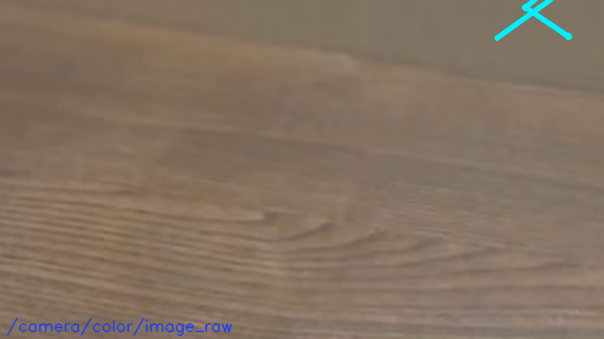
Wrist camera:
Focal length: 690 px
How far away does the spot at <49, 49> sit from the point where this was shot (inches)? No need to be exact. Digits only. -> 23
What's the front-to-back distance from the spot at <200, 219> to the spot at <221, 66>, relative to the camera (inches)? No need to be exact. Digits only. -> 7
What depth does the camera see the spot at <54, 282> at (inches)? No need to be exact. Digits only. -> 14
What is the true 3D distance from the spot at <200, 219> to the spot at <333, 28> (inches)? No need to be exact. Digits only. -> 11
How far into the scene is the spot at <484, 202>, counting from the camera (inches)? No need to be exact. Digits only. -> 17
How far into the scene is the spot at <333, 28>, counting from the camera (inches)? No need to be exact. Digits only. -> 24
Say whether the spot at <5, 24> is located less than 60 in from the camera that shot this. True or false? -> True.
